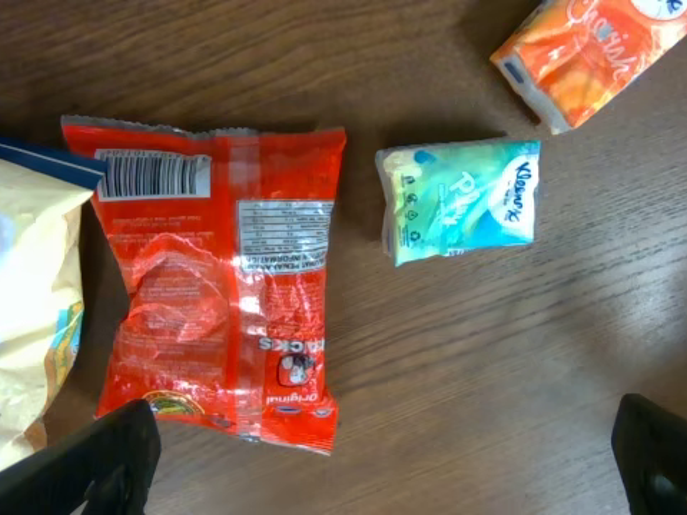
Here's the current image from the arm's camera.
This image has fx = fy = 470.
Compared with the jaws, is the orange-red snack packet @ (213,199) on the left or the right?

Left

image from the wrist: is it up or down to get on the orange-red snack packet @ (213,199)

Up

